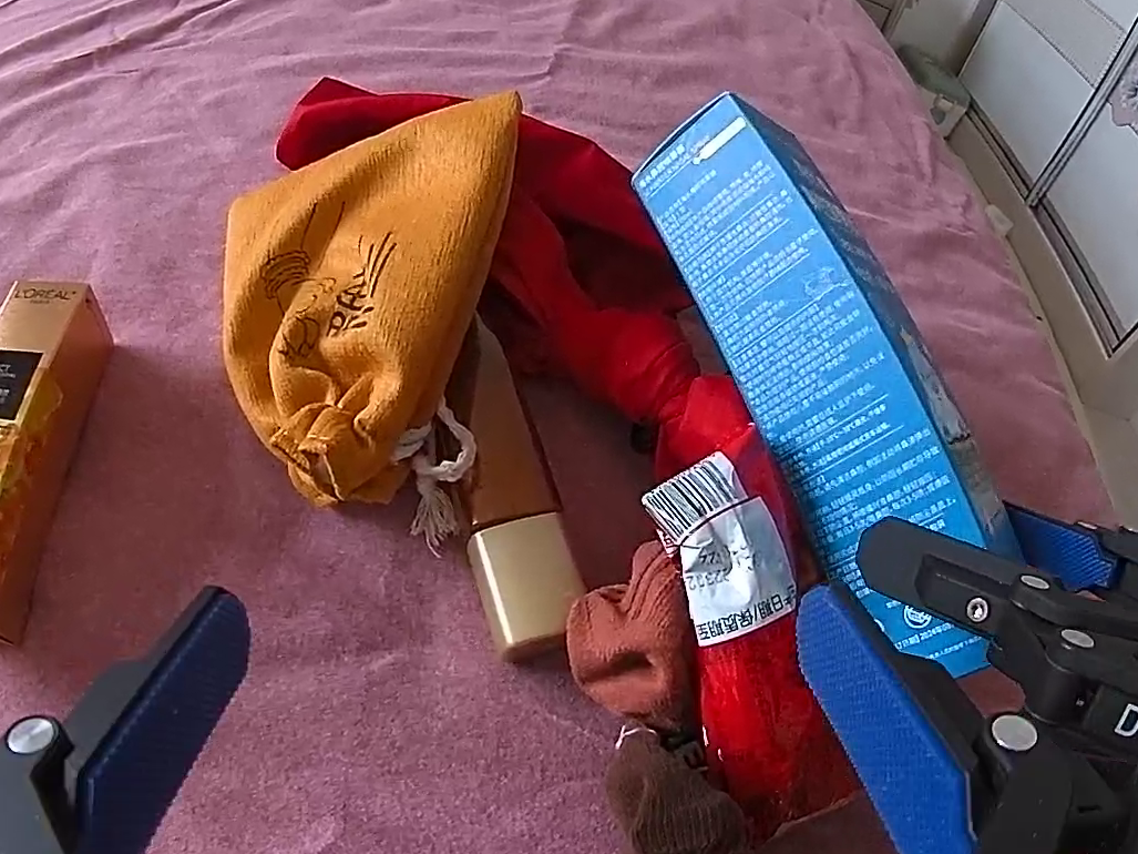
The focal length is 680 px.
Can you tell me if the gold tube is narrow enough for a gripper that opens to 4 centimeters? Answer in JSON. -> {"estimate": true}
In screen terms, is the brown sock up or down from the gold tube? Answer in JSON. -> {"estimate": "down"}
Along the camera's depth axis, is the brown sock closer or farther than the gold tube? Answer in JSON. -> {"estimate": "closer"}
